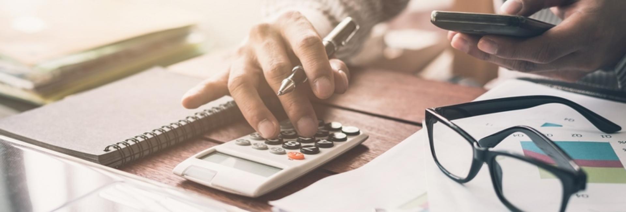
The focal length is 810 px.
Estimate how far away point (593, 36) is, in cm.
71.1
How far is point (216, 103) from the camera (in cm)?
72.1
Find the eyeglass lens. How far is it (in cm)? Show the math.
Position in the image: (452, 151)
Endpoints: (436, 123), (467, 175)
Size in pixels = √((467 - 436)² + (175 - 123)²) = 61 px
Real size ≈ 4.6 cm
Depth = focal length × real size / size in pixels = 810 × 4.6 / 61 = 61.1 cm
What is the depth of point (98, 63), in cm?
87.3
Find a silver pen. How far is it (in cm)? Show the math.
Position in the image: (330, 50)
Endpoints: (278, 95), (354, 22)
Size in pixels = √((354 - 278)² + (95 - 22)²) = 105 px
Real size ≈ 9.7 cm
Depth = focal length × real size / size in pixels = 810 × 9.7 / 105 = 74.8 cm
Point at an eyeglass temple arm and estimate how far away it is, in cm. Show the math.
Position in the image: (520, 105)
Endpoints: (436, 108), (620, 127)
Size in pixels = √((620 - 436)² + (127 - 108)²) = 185 px
Real size ≈ 14.6 cm
Depth = focal length × real size / size in pixels = 810 × 14.6 / 185 = 63.9 cm
